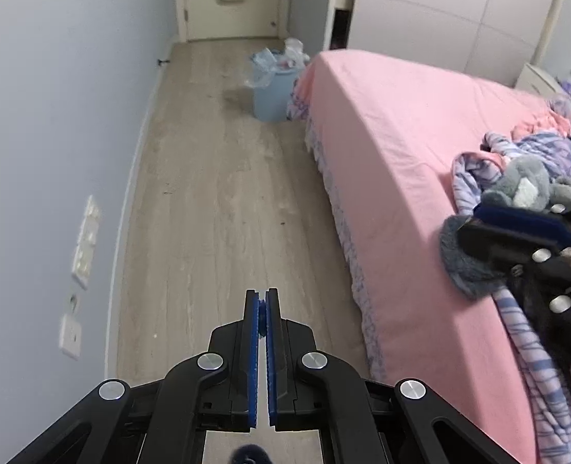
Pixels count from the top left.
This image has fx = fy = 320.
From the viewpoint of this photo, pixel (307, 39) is 75 inches away.
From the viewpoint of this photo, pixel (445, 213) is 25 inches away.
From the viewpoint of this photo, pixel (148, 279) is 40 inches away.
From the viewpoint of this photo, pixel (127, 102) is 45 inches away.
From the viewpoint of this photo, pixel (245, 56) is 84 inches away.
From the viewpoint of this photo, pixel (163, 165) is 53 inches away.
